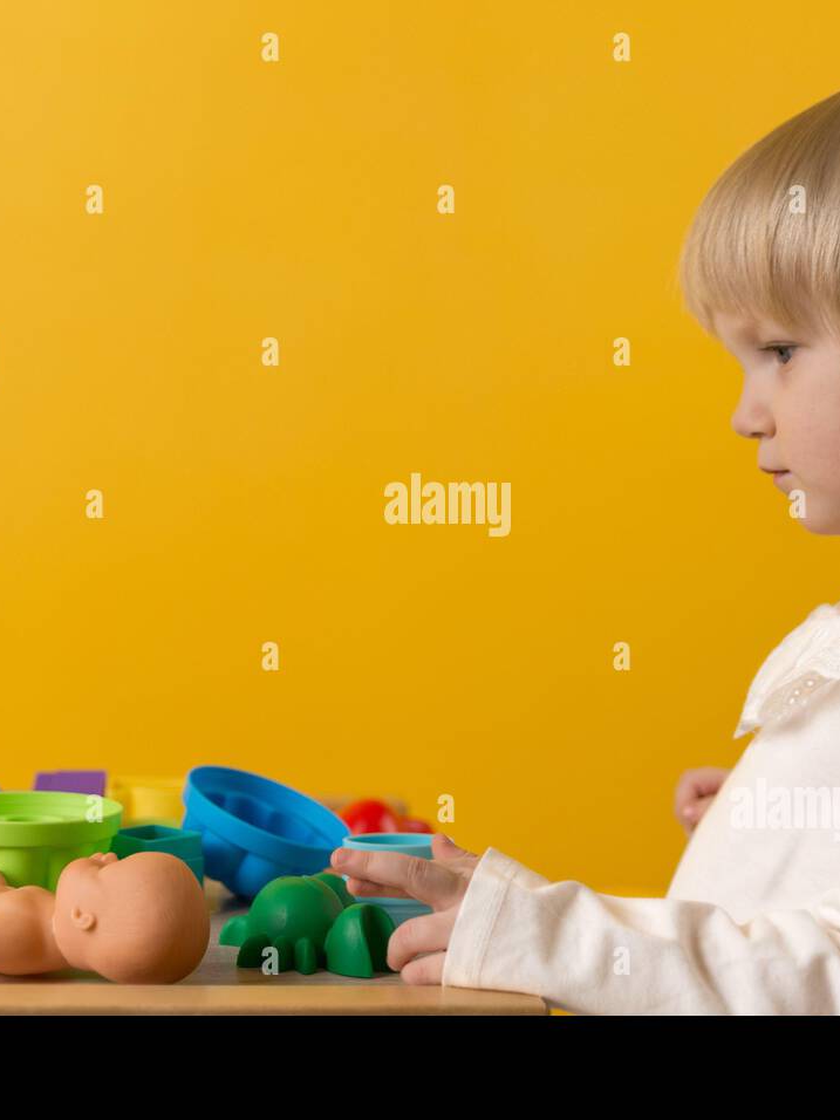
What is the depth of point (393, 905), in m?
0.935
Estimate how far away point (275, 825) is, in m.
1.021
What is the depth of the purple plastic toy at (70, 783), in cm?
125.0
